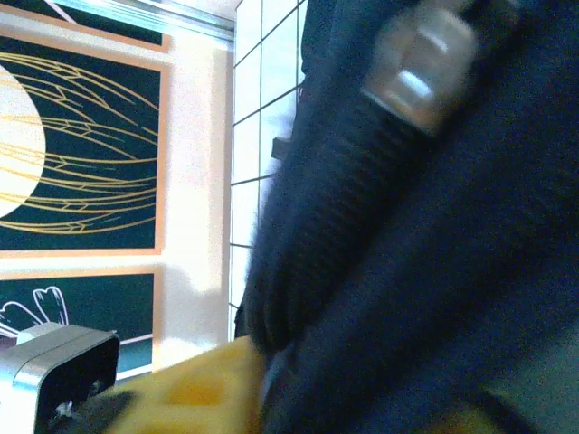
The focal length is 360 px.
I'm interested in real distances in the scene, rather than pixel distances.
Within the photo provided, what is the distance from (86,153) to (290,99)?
0.347m

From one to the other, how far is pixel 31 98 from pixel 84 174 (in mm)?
128

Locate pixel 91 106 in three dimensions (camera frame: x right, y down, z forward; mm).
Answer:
(-314, -182, 563)

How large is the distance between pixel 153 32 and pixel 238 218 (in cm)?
35.5

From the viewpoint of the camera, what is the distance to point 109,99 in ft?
1.889

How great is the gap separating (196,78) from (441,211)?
670 mm

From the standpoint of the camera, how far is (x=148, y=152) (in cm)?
60.8

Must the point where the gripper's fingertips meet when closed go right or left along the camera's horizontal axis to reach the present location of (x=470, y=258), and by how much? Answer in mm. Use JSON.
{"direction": "right", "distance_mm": 28}

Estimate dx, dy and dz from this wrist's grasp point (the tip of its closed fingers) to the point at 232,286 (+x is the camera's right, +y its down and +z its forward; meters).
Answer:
(-0.097, 0.074, 0.501)

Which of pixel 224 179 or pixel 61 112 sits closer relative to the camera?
pixel 61 112

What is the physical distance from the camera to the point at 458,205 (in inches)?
2.29

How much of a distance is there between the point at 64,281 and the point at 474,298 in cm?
62.6

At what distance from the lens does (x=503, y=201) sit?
56 mm

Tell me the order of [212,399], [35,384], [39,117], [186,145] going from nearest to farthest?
[212,399], [35,384], [39,117], [186,145]

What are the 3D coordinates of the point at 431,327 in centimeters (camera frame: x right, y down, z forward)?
(2.4, 1.8, 6.0)

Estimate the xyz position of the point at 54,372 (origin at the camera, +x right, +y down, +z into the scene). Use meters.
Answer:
(-0.084, 0.054, 0.127)

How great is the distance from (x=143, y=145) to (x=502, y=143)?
2.055 feet

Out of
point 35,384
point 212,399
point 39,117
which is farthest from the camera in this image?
point 39,117

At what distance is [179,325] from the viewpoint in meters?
0.639

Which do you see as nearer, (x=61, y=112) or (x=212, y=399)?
(x=212, y=399)

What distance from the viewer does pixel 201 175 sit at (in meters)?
0.652

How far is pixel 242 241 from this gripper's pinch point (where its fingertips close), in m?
0.473

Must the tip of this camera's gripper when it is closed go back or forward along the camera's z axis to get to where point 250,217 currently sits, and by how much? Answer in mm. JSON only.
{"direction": "forward", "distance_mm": 446}

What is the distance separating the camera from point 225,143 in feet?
2.208

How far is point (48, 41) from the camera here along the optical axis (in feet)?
1.748

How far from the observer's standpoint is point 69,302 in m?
0.552
